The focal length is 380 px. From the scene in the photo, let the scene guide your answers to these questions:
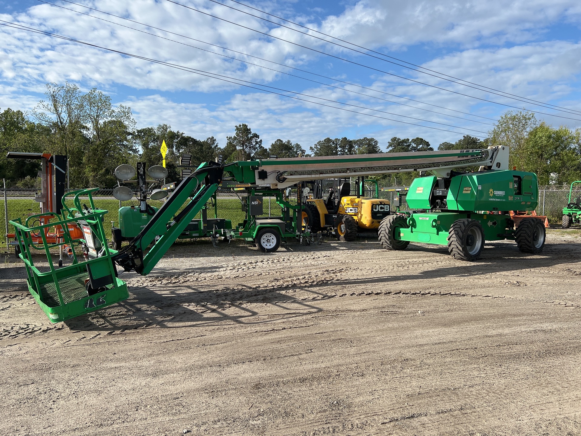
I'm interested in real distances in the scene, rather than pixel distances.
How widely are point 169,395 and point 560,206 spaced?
28.1 meters

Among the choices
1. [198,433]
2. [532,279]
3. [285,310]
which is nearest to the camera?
[198,433]

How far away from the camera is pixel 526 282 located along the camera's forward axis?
8242mm

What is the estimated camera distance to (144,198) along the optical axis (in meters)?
12.2

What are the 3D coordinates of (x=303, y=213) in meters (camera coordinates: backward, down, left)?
(-15.62, -0.20, -0.54)

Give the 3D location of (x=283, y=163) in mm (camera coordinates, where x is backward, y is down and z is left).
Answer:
(-10023, -1420, 194)

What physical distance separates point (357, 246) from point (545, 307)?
7.65m

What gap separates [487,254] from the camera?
12.0 m

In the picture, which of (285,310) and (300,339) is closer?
(300,339)

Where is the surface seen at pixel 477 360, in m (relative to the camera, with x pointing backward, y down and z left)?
(-4.39, 1.63, -2.15)

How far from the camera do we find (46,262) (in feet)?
33.7

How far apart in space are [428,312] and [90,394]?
4.81m

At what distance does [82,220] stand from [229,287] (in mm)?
2964

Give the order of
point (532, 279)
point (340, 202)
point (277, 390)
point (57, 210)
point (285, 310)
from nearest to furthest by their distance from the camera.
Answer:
point (277, 390), point (285, 310), point (532, 279), point (57, 210), point (340, 202)

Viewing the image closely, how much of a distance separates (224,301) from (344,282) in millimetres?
2711

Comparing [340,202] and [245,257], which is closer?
[245,257]

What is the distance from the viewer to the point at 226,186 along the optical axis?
1266 cm

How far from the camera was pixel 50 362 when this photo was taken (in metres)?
4.31

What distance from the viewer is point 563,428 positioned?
10.3 feet

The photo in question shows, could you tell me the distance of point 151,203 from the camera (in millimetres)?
20312

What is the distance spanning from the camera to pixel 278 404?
11.5 feet

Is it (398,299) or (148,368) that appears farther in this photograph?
(398,299)

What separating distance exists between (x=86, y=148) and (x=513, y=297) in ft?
128
